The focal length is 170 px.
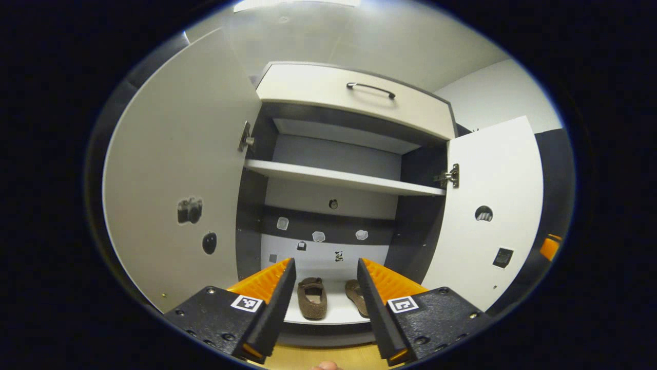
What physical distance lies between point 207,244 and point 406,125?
462 mm

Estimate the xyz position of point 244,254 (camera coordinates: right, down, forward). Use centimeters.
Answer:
(-20.9, 18.7, 33.8)

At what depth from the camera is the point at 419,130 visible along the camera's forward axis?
33.0 cm

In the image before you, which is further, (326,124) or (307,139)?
(307,139)

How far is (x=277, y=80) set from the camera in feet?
0.95

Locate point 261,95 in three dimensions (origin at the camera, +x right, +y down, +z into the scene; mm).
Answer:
(-148, -232, 287)

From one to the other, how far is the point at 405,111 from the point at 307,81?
240 millimetres

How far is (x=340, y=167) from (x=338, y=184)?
6.02 inches

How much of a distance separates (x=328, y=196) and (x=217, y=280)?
1.457 ft

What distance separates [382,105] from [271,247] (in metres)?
0.62

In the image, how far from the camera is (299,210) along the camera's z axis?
556 mm

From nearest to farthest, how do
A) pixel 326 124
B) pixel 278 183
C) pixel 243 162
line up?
pixel 243 162 < pixel 326 124 < pixel 278 183

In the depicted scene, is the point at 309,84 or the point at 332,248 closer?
the point at 309,84

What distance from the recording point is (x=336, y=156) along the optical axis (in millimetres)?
585

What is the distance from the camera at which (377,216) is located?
0.58m

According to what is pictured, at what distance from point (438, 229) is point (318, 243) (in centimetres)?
40.4

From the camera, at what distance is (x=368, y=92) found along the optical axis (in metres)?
0.31

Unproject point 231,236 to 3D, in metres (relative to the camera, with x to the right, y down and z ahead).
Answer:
(-0.187, 0.106, 0.265)

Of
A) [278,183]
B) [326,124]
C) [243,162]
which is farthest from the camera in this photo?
[278,183]

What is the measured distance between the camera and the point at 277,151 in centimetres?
57.0

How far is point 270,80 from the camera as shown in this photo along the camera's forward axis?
0.951 feet

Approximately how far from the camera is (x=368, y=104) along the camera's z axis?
1.010 ft

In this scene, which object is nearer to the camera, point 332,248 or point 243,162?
point 243,162
